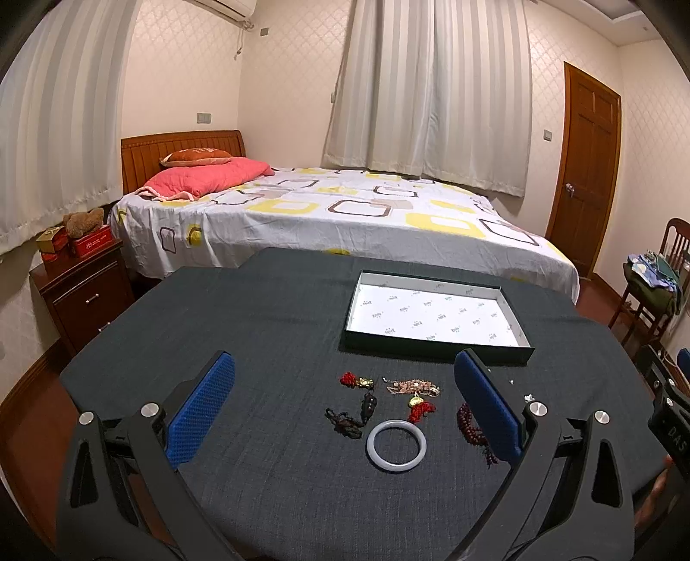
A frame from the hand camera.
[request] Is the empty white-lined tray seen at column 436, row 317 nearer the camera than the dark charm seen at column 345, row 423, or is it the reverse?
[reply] The dark charm.
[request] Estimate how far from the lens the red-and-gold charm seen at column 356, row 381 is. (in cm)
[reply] Around 34.4 cm.
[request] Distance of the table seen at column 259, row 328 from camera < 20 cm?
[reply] No.
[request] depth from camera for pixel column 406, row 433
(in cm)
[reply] Around 27.5 cm.
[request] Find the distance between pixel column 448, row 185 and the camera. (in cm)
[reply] Around 186.4 cm.
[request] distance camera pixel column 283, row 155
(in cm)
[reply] Around 209.5 cm.
